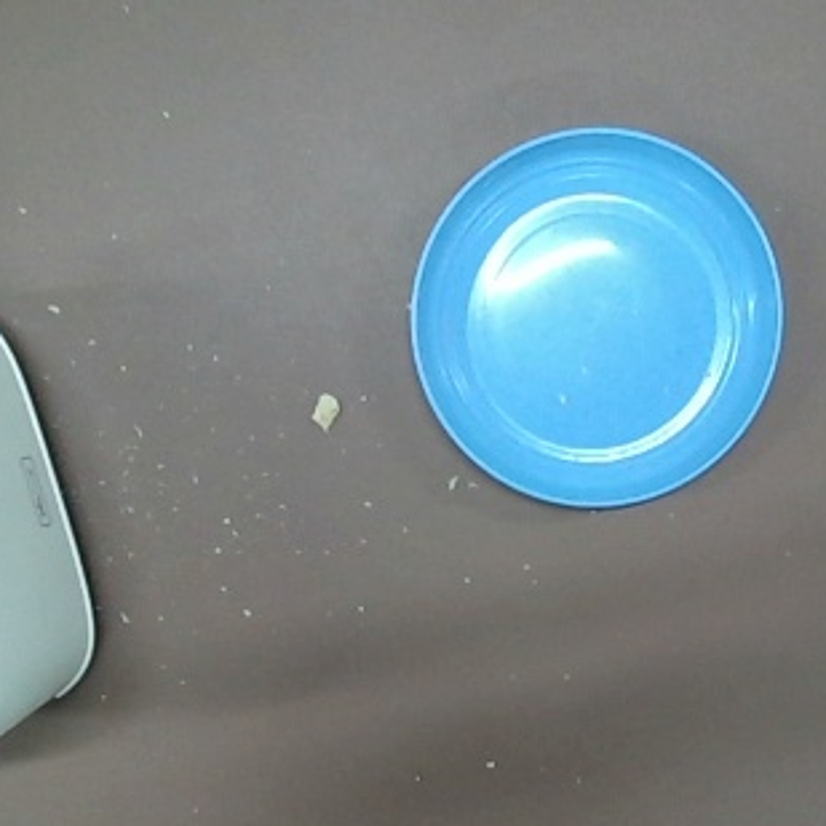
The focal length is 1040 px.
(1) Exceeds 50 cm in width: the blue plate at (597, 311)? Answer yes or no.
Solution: no
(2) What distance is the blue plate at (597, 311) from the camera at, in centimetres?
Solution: 56.5
